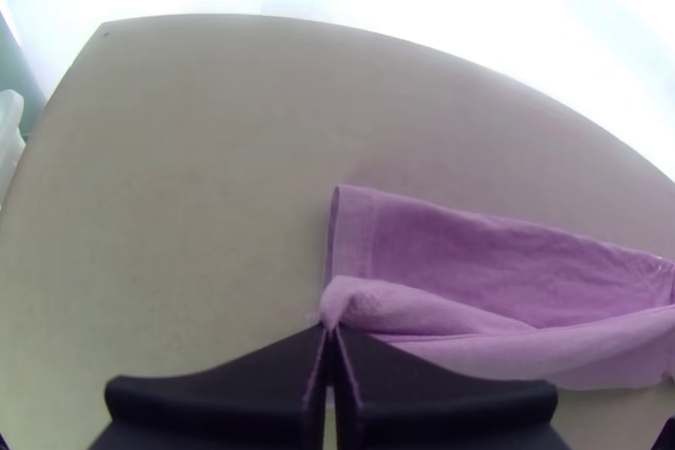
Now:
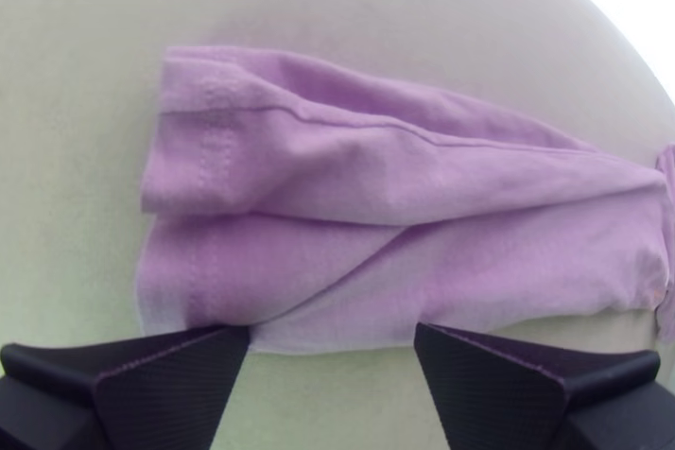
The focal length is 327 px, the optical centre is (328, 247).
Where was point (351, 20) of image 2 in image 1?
[420, 170]
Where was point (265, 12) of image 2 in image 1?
[372, 164]
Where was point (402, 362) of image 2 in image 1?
hidden
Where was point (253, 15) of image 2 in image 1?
[366, 165]
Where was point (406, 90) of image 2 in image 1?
[455, 212]
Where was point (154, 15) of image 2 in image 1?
[306, 155]
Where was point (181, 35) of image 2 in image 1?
[325, 172]
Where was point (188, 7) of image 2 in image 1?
[327, 153]
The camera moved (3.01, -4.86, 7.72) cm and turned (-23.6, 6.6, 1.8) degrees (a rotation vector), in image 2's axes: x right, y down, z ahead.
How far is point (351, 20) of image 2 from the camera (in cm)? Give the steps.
In image 1: (420, 170)
Lens distortion: too large to triangulate
Depth by eye ≈ 11.6 cm
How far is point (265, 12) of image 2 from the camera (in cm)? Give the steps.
In image 1: (372, 164)
Lens distortion: too large to triangulate
Depth by eye ≈ 10.7 cm
